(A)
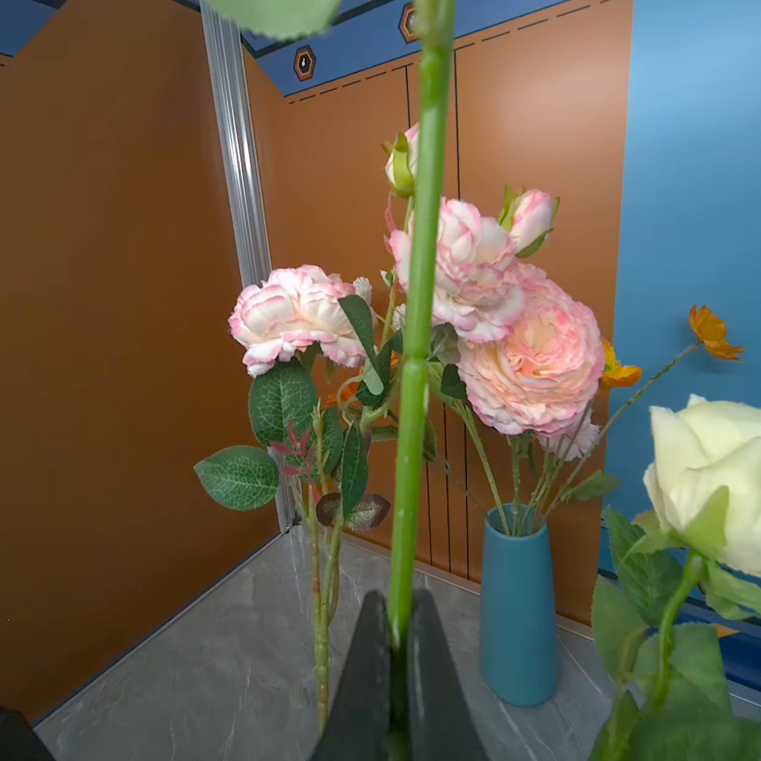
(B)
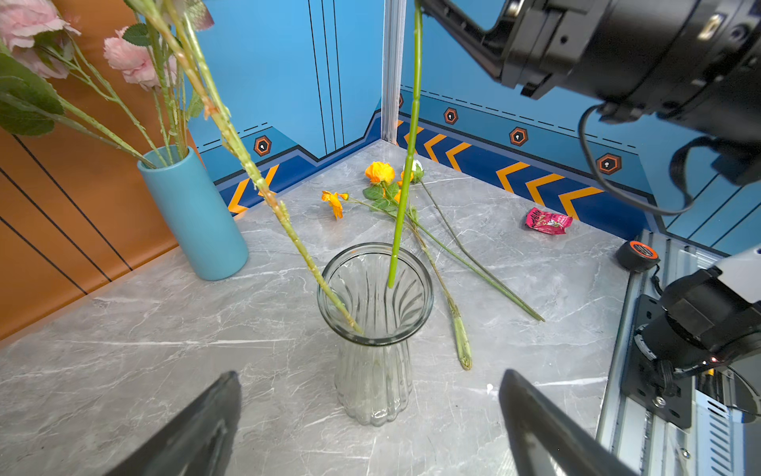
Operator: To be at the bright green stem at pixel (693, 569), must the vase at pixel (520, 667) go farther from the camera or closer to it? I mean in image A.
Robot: closer
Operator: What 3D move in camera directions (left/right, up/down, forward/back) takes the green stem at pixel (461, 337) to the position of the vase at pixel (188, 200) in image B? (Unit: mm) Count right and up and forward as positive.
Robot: -408, 197, -21
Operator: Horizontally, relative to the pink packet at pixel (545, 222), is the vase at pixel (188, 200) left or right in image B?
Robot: left
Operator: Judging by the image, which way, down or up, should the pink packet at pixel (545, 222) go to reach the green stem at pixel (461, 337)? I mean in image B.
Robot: down
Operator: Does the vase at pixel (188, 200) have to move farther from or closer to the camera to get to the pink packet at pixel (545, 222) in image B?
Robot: farther
